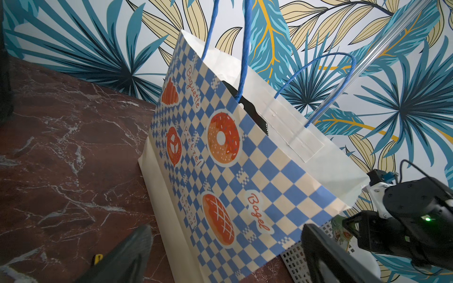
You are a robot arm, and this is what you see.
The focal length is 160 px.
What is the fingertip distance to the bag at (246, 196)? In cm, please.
4.3
